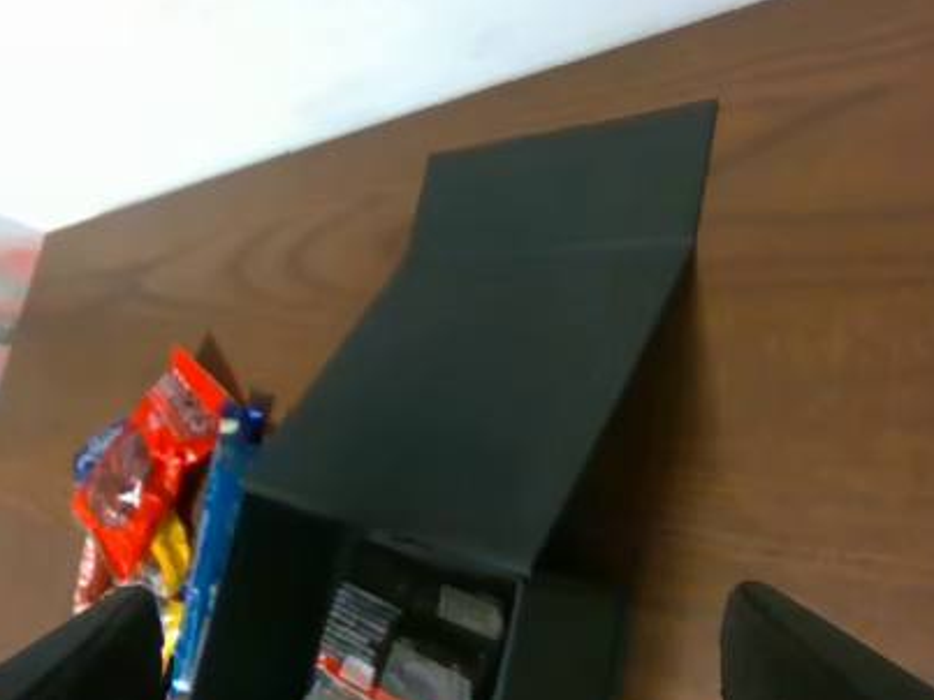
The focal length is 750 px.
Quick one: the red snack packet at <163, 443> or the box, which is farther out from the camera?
the red snack packet
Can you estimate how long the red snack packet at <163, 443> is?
approx. 15.8 centimetres
